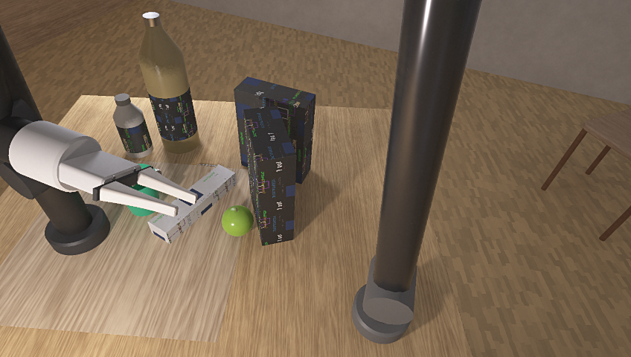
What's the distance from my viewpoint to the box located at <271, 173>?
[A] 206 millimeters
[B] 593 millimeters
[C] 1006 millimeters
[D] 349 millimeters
B
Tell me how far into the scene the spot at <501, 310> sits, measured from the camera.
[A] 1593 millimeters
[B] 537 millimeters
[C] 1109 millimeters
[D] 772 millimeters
A
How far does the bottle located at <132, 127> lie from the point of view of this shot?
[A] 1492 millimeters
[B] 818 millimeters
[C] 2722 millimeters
B
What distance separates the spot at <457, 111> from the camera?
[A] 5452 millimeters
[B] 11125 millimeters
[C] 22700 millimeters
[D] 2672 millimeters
D
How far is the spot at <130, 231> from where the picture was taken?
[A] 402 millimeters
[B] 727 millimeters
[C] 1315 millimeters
B
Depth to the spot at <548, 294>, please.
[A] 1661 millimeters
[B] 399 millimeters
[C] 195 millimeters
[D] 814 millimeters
A
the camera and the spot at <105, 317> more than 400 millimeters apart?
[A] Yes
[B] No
A
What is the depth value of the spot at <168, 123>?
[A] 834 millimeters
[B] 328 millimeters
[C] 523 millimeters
A
